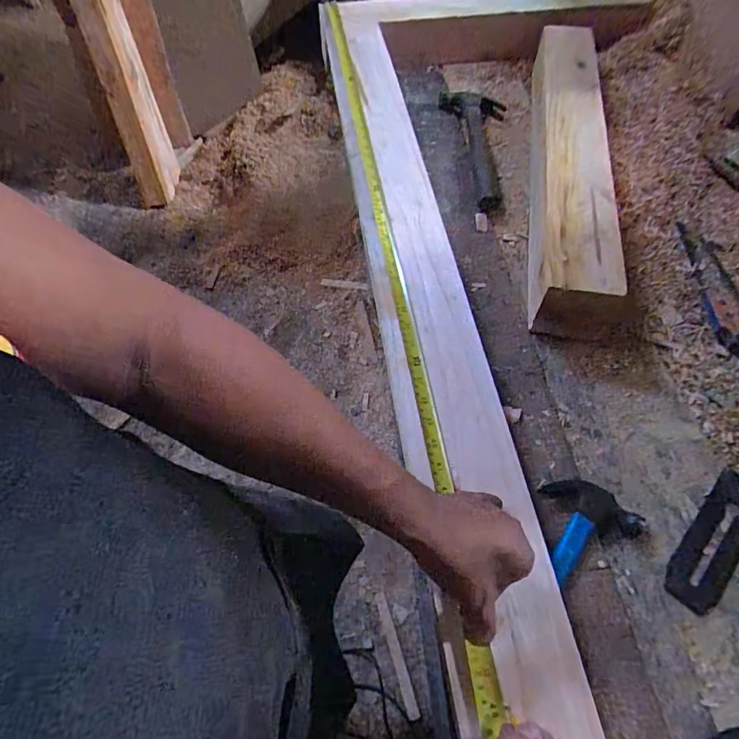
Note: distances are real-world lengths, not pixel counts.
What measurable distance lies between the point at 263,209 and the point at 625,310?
4.966ft

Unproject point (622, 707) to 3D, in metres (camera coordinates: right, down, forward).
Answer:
(0.226, 0.302, 0.409)

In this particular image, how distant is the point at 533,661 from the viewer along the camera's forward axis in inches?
15.47

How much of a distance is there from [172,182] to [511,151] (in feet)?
5.08

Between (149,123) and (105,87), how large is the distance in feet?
0.56

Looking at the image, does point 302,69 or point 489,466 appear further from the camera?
point 302,69

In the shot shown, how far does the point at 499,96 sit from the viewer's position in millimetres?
892

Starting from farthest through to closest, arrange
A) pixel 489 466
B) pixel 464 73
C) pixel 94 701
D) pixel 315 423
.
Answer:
pixel 464 73
pixel 489 466
pixel 315 423
pixel 94 701

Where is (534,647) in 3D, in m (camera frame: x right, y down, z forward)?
(0.143, 0.241, 0.396)

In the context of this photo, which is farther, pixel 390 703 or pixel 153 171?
pixel 153 171

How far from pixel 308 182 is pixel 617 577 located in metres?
1.69

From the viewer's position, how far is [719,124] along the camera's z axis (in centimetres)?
79.5

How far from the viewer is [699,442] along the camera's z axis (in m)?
0.55

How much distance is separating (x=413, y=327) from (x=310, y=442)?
267 millimetres

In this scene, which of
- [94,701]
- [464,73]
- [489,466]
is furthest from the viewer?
[464,73]

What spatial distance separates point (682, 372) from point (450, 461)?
1.175 ft

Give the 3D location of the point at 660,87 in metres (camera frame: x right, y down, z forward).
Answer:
(0.542, -0.526, 0.854)

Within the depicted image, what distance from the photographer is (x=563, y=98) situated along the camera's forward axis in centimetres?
73.1

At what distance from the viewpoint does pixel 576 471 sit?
52.8 cm

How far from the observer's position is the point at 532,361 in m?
0.61

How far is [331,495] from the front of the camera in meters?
0.34

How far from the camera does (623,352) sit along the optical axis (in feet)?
2.02

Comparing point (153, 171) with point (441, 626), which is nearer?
point (441, 626)
